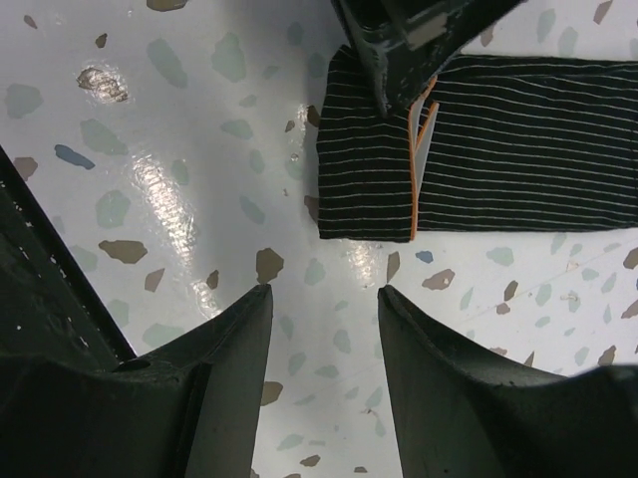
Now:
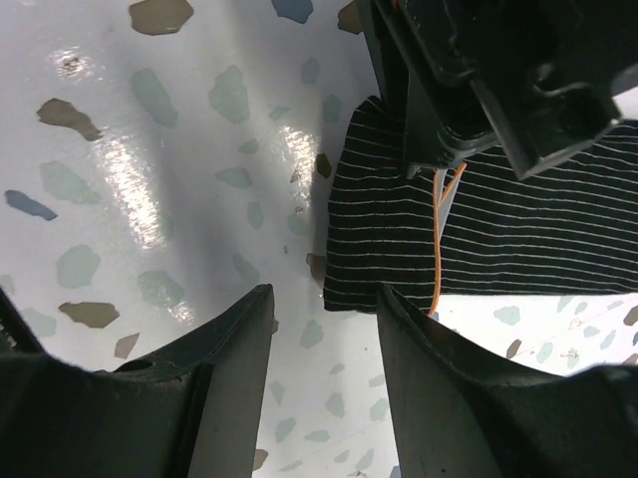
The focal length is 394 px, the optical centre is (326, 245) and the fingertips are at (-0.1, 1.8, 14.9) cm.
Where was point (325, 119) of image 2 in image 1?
[311, 74]
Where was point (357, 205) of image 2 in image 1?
[339, 142]
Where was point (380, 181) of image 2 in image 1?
[358, 121]
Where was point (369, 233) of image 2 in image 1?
[352, 167]
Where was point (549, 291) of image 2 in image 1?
[536, 226]
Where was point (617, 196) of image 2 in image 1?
[592, 131]
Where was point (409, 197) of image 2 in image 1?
[385, 133]
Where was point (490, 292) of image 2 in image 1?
[478, 227]
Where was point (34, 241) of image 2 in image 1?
[77, 187]
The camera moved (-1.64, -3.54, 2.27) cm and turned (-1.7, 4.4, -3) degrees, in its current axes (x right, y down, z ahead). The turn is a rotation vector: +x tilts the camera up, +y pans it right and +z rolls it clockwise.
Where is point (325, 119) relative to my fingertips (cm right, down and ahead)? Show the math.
Same point in image 1: (311, 74)
Lens distortion: small
Without the rotation = (311, 74) rotated by (1.7, -4.4, 3) degrees = (290, 58)
Parallax in y = 58 - 119 = -61 px
Pixels from centre = 58 - 245 = -187 px
Depth = (focal length * move down - pixels from centre * move ahead) / parallax = (394 * (-3.54) - (-187) * 2.27) / (-61) = (-1394.76 - (-424.49)) / (-61) = -970.27 / (-61) = 15.9 cm
Right of the camera = (x - centre x) * depth / focal length = (325 - 326) * 15.9 / 394 = 0.0 cm
Down from the camera = (y - centre y) * depth / focal length = (119 - 245) * 15.9 / 394 = -5.1 cm
From the fingertips = (right, down, depth) - fingertips = (0.0, -5.1, 15.9) - (-0.1, 1.8, 14.9) = (0.1, -6.9, 1.0) cm
Between the fingers? no
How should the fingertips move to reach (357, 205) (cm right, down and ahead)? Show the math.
Same point in image 1: (339, 142)
Lens distortion: small
Without the rotation = (339, 142) rotated by (1.7, -4.4, 3) degrees = (314, 129)
Parallax in y = 129 - 205 = -76 px
Pixels from centre = 129 - 245 = -116 px
Depth = (focal length * move down - pixels from centre * move ahead) / parallax = (394 * (-3.54) - (-116) * 2.27) / (-76) = (-1394.76 - (-263.32)) / (-76) = -1131.44 / (-76) = 14.9 cm
Right of the camera = (x - centre x) * depth / focal length = (357 - 326) * 14.9 / 394 = 1.2 cm
Down from the camera = (y - centre y) * depth / focal length = (205 - 245) * 14.9 / 394 = -1.5 cm
From the fingertips = (right, down, depth) - fingertips = (1.2, -1.5, 14.9) - (-0.1, 1.8, 14.9) = (1.3, -3.3, 0.0) cm
Between the fingers? no
